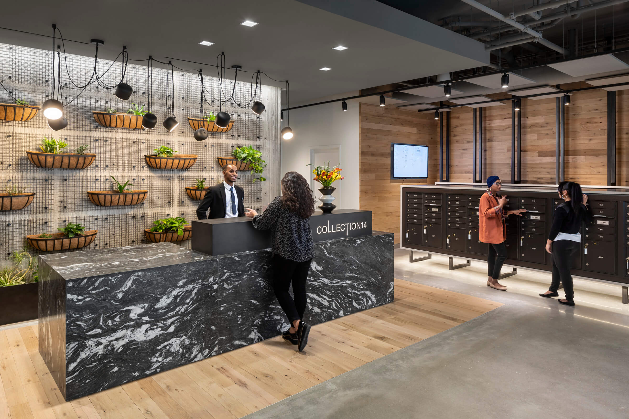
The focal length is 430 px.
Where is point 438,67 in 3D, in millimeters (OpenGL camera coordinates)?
(1569, 1802, -5508)

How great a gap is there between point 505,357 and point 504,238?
241cm

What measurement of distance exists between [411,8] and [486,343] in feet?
12.8

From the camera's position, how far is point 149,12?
353 cm

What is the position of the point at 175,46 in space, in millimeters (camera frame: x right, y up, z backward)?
(-1431, 1685, -4473)

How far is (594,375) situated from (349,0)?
138 inches

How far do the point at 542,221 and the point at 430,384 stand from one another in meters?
3.60

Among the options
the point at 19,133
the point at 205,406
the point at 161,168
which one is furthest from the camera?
the point at 161,168

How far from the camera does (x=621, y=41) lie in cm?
616

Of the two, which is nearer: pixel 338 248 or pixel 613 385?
pixel 613 385

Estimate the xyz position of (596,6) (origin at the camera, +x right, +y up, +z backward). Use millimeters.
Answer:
(2729, 1965, -4203)

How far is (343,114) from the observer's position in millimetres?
8195

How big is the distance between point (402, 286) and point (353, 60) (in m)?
2.91

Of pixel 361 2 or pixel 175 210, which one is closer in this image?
pixel 361 2

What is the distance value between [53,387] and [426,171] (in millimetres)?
7691

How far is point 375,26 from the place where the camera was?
3.92m

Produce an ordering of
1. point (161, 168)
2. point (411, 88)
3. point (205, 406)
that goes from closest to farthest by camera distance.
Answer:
point (205, 406), point (161, 168), point (411, 88)

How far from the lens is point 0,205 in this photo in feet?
14.0

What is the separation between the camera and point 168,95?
18.6 feet

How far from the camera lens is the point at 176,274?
3246 millimetres

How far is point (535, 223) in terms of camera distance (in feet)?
18.9

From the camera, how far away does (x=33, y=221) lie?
4.71 meters

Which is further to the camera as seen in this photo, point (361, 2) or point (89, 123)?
point (89, 123)
